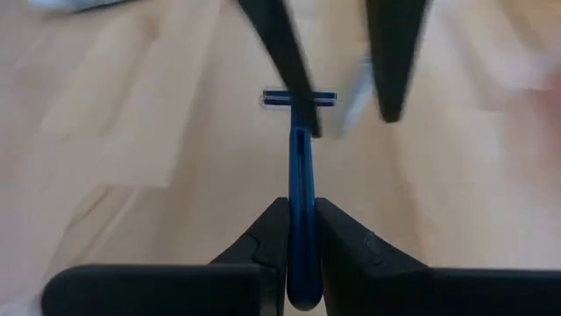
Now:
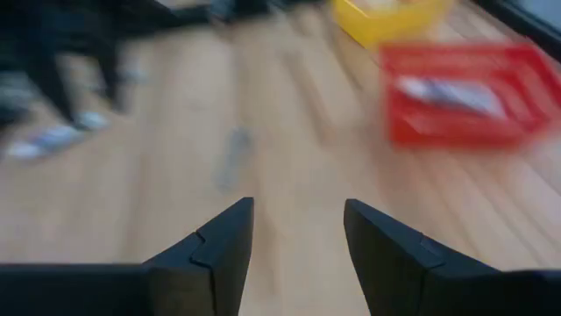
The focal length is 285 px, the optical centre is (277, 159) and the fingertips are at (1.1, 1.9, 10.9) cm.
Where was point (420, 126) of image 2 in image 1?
out of view
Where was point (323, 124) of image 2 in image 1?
[487, 80]
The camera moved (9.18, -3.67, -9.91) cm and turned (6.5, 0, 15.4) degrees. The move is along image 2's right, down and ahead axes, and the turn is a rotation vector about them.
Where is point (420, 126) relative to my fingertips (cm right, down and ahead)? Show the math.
Match in image 1: out of view, so can't triangulate
Estimated depth ~ 25.9 cm
Right of the camera = (x - centre x) * depth / focal length = (420 - 277) * 25.9 / 285 = 13.0 cm
Down from the camera = (y - centre y) * depth / focal length = (126 - 159) * 25.9 / 285 = -3.0 cm
From the fingertips = (right, down, depth) - fingertips = (13.0, -3.0, 25.9) - (1.1, 1.9, 10.9) = (11.9, -4.9, 15.0) cm
Would the fingertips close on that exact spot? no
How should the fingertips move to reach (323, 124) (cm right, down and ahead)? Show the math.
Match in image 1: (487, 80)
Lens distortion: small
Corrected for the turn = (487, 80) rotated by (-6.5, 0, -15.4) degrees = (456, 63)
Parallax in x = 456 - 323 = 133 px
Pixels from centre = 456 - 277 = 179 px
Depth = (focal length * move right - pixels from centre * move ahead) / parallax = (285 * 9.18 - 179 * (-9.91)) / 133 = (2616.3 - (-1773.89)) / 133 = 4390.19 / 133 = 33.0 cm
Right of the camera = (x - centre x) * depth / focal length = (323 - 277) * 33.0 / 285 = 5.3 cm
Down from the camera = (y - centre y) * depth / focal length = (124 - 159) * 33.0 / 285 = -4.1 cm
From the fingertips = (right, down, depth) - fingertips = (5.3, -4.1, 33.0) - (1.1, 1.9, 10.9) = (4.2, -6.0, 22.1) cm
Would the fingertips close on that exact spot? no
